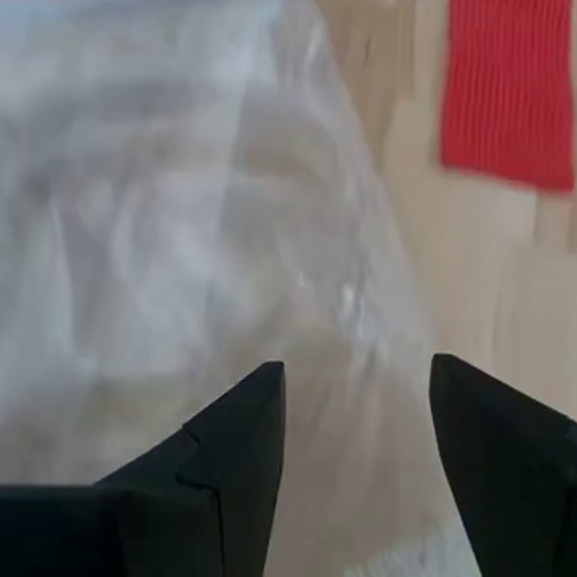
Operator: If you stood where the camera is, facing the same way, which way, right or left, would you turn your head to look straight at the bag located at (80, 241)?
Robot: left
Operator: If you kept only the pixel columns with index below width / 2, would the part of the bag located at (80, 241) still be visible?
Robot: yes
